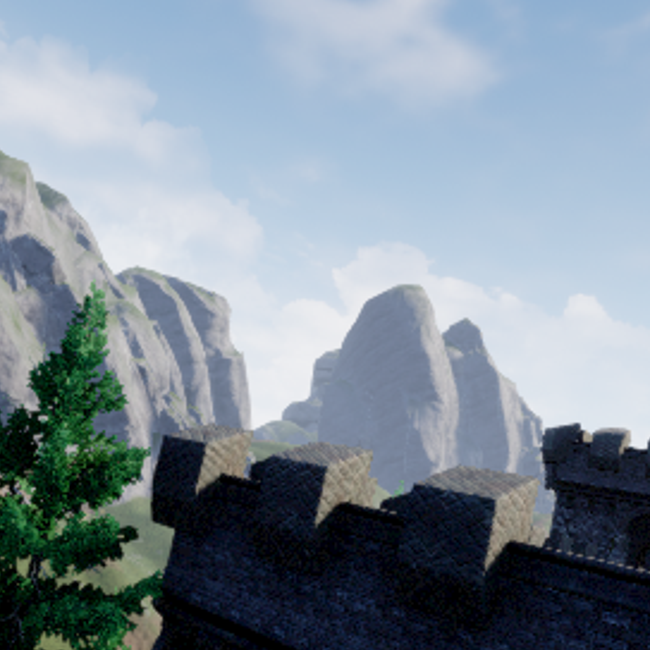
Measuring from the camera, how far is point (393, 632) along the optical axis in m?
11.6

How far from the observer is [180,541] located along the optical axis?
14.9 meters

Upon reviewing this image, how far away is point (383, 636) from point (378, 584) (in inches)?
31.3

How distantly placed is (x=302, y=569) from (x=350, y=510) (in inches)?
50.7

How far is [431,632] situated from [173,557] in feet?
19.3

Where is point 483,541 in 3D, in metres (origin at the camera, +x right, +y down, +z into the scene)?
(2.14, 3.04, 10.72)

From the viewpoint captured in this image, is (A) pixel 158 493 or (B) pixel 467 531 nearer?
(B) pixel 467 531

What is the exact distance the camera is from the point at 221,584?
45.7 feet

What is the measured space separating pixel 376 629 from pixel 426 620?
35.3 inches

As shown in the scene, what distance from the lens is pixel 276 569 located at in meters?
13.3

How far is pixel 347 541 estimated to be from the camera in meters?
12.6

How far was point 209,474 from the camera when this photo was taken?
14643 millimetres

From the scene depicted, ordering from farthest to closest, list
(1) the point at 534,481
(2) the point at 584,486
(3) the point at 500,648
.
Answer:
(2) the point at 584,486 → (1) the point at 534,481 → (3) the point at 500,648

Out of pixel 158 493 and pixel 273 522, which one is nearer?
pixel 273 522

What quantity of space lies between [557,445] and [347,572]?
3076cm

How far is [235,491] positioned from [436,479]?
4.37 m

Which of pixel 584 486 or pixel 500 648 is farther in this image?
pixel 584 486

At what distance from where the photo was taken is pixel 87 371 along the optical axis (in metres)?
14.1

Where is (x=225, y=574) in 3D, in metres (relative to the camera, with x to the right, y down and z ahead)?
(-1.89, 4.76, 13.93)

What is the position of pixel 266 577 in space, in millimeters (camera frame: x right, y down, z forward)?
(-1075, 4581, 13358)

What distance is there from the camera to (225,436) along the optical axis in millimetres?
15167

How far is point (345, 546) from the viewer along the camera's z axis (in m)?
12.6

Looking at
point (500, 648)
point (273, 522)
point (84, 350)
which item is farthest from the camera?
point (84, 350)
